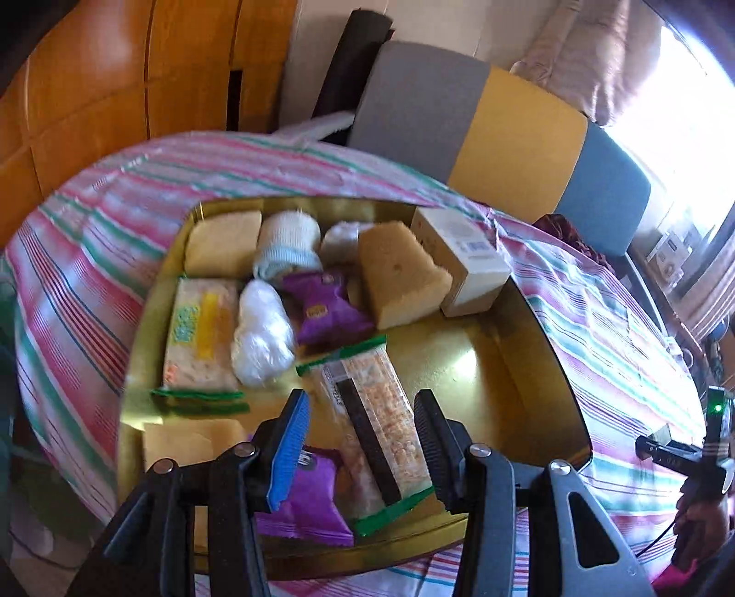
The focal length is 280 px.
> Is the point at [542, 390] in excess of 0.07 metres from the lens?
yes
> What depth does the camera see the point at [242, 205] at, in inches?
The point at [242, 205] sits about 8.9 inches away.
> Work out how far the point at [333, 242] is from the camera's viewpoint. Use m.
Its depth is about 0.228 metres.
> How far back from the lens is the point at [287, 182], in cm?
Estimated at 35.1 centimetres.
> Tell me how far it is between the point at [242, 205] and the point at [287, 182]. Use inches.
Estimated: 6.0 inches.
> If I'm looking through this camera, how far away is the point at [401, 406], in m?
Estimated at 0.154 metres.
